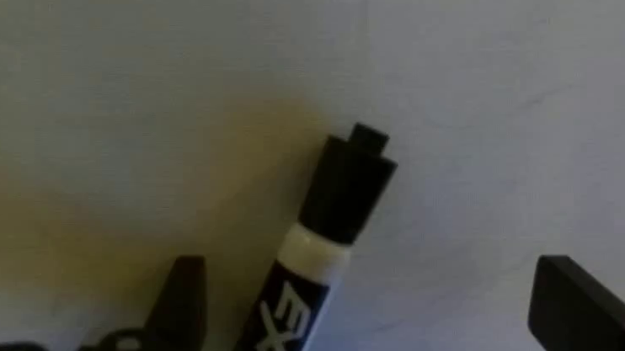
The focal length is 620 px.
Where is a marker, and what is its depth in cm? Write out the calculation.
Location: (353, 172)
Opposite edges: (284, 240), (344, 269)
Size in the image = sqrt((344 - 284)**2 + (269 - 240)**2) = 67 px
Actual size ~ 1.7 cm
Depth = focal length * actual size / size in the image = 620 * 1.7 / 67 = 15.7 cm
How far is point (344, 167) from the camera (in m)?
0.148
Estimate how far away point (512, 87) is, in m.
0.171
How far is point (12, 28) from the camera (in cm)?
12.8
